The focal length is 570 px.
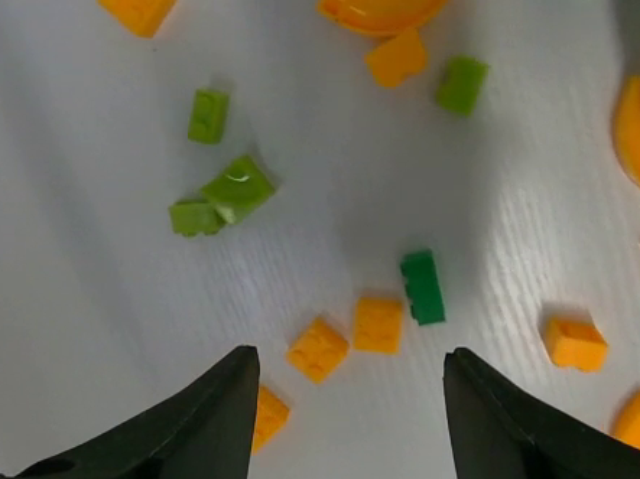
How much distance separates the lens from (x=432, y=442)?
20.7 centimetres

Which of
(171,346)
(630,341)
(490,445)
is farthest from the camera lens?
(171,346)

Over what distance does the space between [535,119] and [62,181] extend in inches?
6.23

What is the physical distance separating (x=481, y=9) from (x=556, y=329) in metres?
0.102

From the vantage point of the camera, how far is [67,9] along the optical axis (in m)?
0.188

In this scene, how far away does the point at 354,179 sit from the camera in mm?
186

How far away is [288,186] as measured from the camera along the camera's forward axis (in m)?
0.191

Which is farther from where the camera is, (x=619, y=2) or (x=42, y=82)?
(x=42, y=82)

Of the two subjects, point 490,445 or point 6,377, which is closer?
point 490,445

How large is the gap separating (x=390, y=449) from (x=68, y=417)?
0.129 metres

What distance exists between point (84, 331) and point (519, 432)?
179 millimetres

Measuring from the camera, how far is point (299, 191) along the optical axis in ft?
0.624

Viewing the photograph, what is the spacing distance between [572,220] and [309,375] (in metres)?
0.103

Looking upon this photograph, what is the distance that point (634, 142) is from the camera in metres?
0.163

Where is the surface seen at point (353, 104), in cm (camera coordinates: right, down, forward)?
(1.1, -4.2, 18.0)

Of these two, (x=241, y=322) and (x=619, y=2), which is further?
(x=241, y=322)

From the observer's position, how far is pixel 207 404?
0.102 meters

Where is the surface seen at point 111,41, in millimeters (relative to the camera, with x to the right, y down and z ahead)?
(-65, -62, 188)

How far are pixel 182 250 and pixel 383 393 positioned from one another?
8.8 cm

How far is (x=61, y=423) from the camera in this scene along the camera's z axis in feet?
0.758

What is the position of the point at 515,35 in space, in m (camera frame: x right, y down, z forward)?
(0.057, -0.060, 0.167)

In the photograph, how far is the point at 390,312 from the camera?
0.620 ft

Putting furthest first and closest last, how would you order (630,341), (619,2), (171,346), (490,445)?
(171,346)
(630,341)
(619,2)
(490,445)
